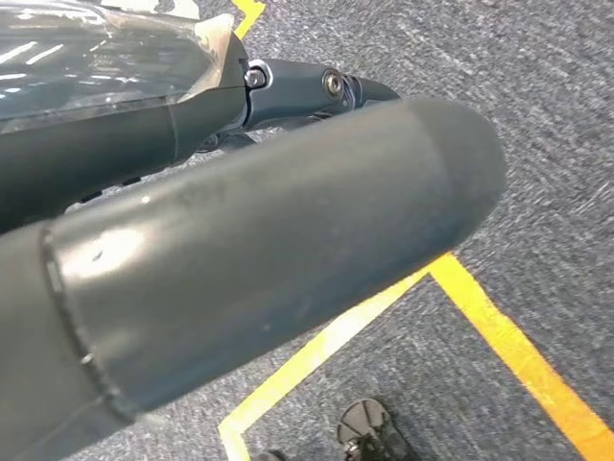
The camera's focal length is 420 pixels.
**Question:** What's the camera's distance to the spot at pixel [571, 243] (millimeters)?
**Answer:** Approx. 221 mm

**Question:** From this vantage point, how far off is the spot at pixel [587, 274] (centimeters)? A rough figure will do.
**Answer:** Approx. 22 cm

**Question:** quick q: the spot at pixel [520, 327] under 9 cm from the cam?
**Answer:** No

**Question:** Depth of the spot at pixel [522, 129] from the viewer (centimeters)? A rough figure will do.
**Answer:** Approx. 24 cm

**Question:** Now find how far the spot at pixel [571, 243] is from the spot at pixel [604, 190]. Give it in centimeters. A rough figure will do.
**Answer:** Approx. 3 cm

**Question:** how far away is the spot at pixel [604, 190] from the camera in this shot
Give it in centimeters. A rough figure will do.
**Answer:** Approx. 22 cm

